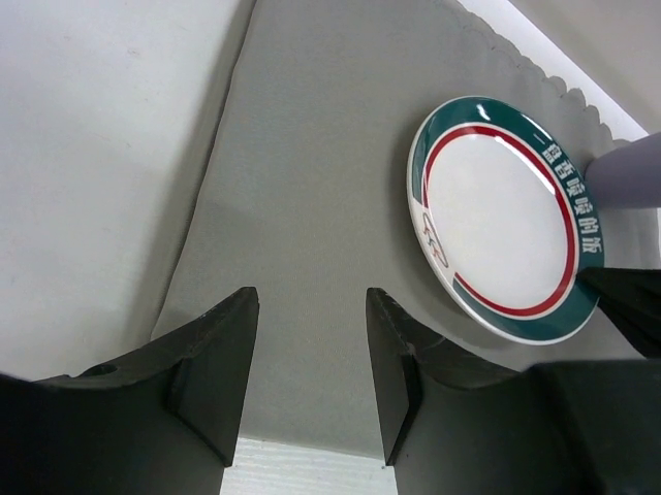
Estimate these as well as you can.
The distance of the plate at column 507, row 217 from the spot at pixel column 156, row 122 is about 27.3 centimetres.
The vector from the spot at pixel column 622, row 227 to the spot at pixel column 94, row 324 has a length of 51.2 centimetres.
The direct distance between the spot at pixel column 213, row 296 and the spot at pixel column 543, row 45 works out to 47.8 centimetres.
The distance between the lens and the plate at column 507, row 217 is 33.8 centimetres.
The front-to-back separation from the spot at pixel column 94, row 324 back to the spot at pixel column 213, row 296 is 2.8 centimetres.
